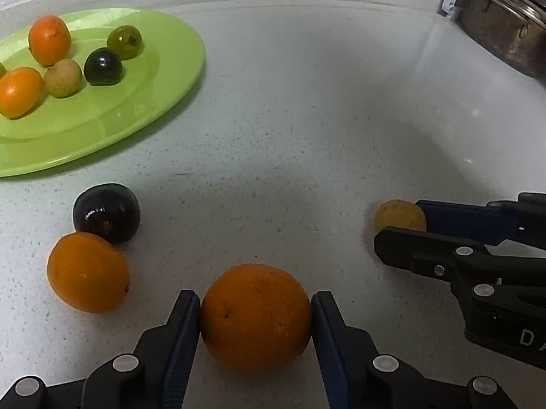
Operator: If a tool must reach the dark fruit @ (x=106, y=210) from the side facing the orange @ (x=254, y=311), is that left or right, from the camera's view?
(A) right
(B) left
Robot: A
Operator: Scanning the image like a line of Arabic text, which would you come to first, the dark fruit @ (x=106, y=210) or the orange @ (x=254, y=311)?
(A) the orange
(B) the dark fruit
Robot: A
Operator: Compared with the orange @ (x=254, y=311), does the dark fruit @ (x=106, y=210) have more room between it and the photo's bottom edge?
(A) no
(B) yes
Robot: B
